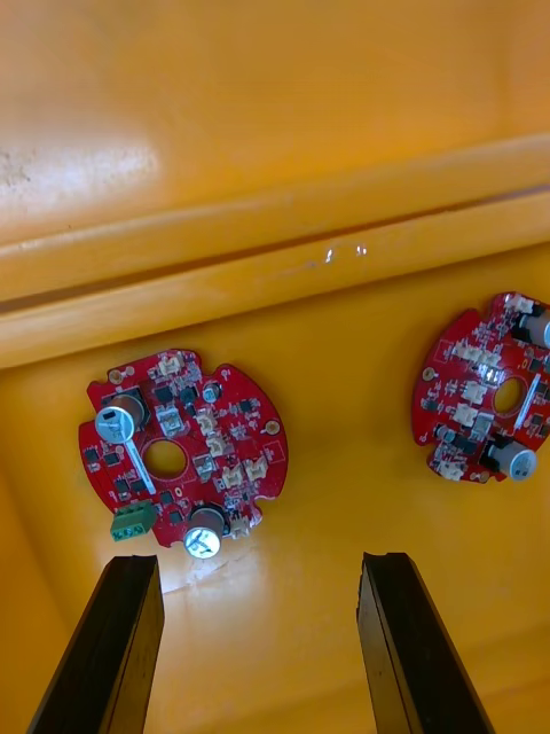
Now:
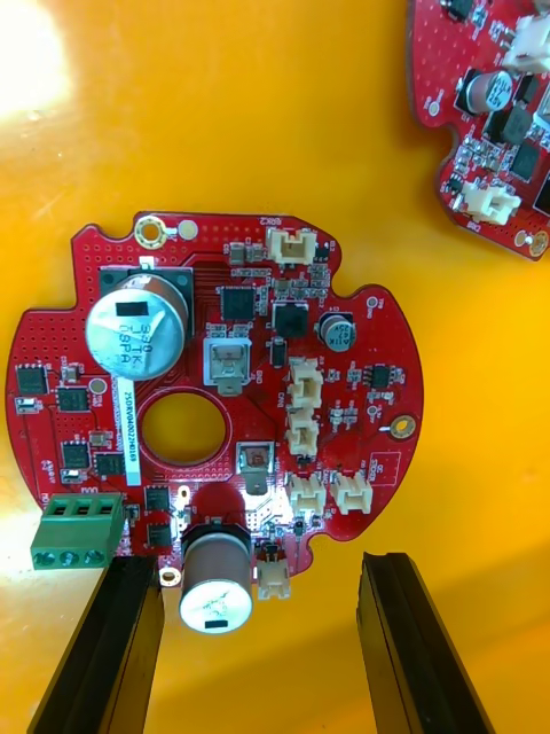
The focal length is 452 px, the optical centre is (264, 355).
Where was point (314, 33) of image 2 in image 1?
[374, 403]
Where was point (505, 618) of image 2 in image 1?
[500, 682]
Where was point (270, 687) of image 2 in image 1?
[349, 708]
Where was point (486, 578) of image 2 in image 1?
[482, 651]
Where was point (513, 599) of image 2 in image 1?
[504, 668]
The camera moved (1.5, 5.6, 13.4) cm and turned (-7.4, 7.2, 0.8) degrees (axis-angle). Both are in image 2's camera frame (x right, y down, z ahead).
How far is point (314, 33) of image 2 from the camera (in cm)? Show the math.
In image 1: (374, 403)
Lens distortion: small
Corrected for the turn = (374, 403) rotated by (7.4, -7.2, -0.8) degrees = (315, 343)
Parallax in y = 343 - 33 = 310 px
Pixels from centre = 343 - 355 = -12 px
Depth = (focal length × move down - pixels from centre × move ahead) / parallax = (452 × 5.6 - (-12) × 13.4) / 310 = (2531.2 - (-160.8)) / 310 = 2692 / 310 = 8.7 cm
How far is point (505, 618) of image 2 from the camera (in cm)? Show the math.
In image 1: (500, 682)
Lens distortion: small
Corrected for the turn = (500, 682) rotated by (7.4, -7.2, -0.8) degrees = (421, 584)
Parallax in x = 421 - 505 = -84 px
Pixels from centre = 421 - 264 = 157 px
Depth = (focal length × move right - pixels from centre × move ahead) / parallax = (452 × 1.5 - 157 × 13.4) / (-84) = (678 - 2103.8) / (-84) = -1425.8 / (-84) = 17.0 cm
